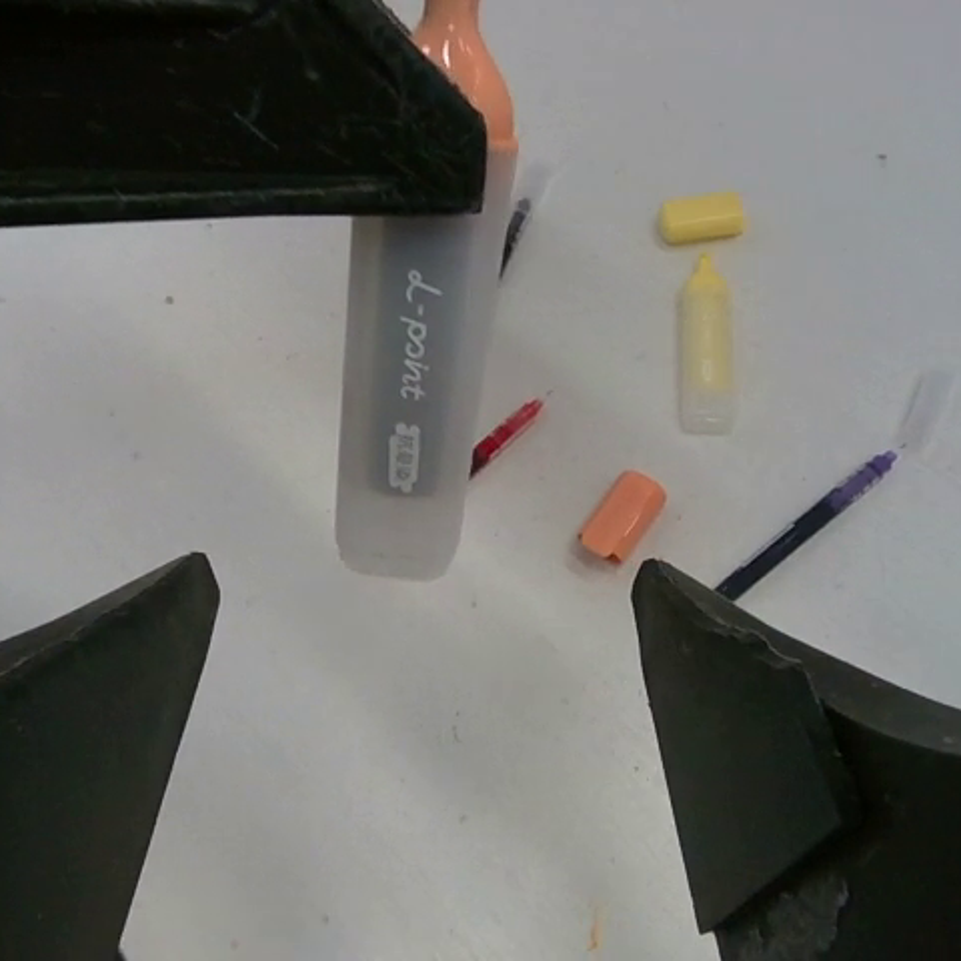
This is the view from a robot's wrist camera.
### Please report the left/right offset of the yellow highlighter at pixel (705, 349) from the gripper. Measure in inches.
Should be 5 in right.

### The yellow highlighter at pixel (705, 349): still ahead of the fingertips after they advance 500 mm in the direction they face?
no

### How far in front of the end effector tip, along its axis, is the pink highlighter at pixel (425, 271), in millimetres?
15 mm more.

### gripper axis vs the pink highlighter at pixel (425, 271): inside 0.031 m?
no

